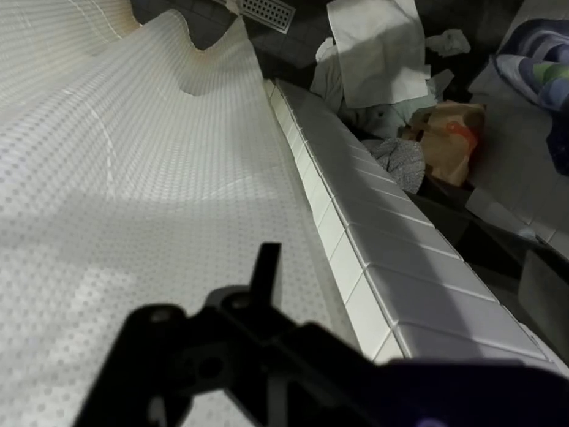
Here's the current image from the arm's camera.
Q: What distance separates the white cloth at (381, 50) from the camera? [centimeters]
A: 82.8
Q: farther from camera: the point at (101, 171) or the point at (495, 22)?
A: point at (495, 22)
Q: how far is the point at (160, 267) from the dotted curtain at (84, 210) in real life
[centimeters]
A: 7.8
